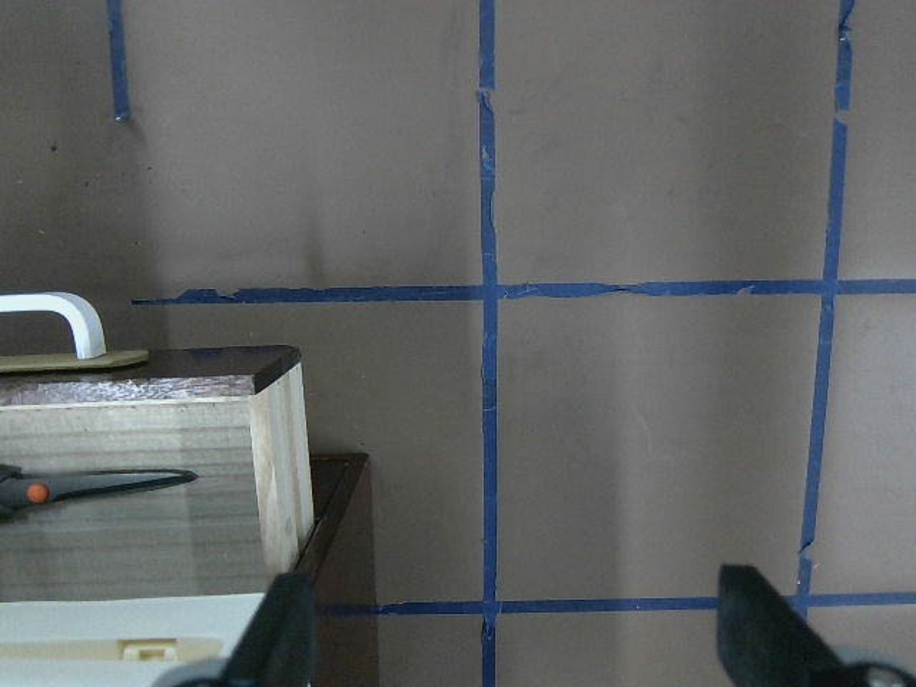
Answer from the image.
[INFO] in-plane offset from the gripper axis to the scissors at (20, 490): 22.6 cm left; 3.1 cm down
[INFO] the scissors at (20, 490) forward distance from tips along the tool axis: 15.8 cm
